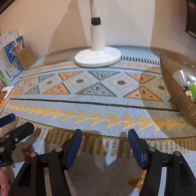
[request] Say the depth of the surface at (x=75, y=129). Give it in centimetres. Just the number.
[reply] 14.2
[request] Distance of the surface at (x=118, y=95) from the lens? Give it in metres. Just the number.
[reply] 0.180
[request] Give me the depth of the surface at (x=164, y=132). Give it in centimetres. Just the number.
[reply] 11.6
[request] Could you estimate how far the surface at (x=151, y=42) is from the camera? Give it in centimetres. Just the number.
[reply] 28.7
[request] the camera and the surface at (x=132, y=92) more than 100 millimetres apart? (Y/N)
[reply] Y
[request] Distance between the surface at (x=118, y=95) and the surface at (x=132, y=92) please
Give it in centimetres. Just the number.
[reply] 3.3
